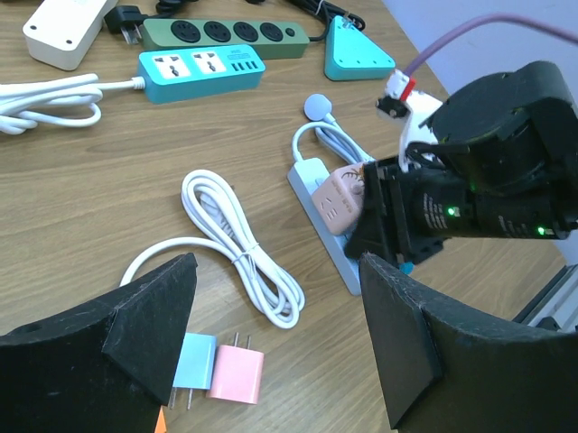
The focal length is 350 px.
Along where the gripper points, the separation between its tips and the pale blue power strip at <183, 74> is 30.8 cm.
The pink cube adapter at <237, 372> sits 18.7 cm from the gripper's fingertips.
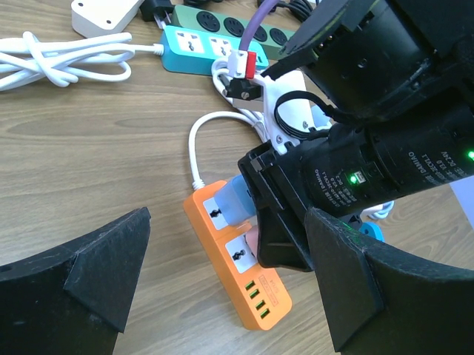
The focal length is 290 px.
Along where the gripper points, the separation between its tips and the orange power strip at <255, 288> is 1.8 cm.
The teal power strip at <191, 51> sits 29.5 cm from the gripper's fingertips.
